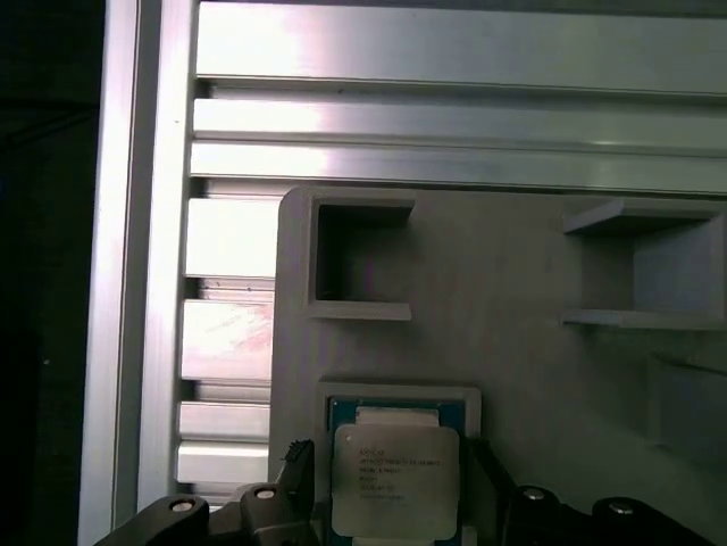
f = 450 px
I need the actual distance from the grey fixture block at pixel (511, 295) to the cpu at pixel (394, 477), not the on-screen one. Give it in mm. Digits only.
78

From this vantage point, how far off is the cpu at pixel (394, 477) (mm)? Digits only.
151

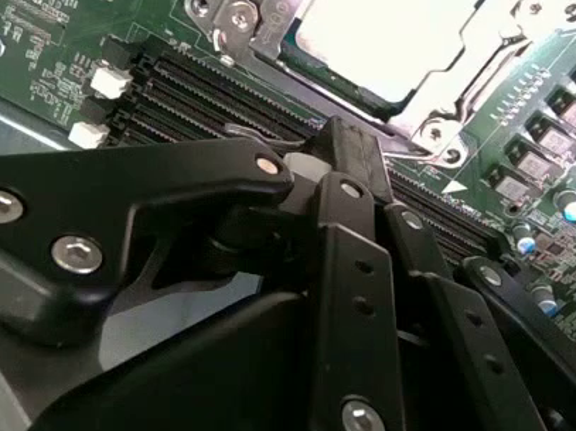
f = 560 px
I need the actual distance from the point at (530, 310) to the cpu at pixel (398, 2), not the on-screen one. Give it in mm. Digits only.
90

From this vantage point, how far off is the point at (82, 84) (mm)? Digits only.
184

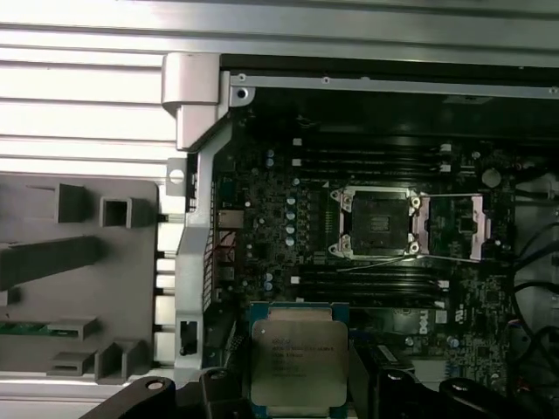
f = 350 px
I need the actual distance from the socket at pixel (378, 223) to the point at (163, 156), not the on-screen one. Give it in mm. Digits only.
236

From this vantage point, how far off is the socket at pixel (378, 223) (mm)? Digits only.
354

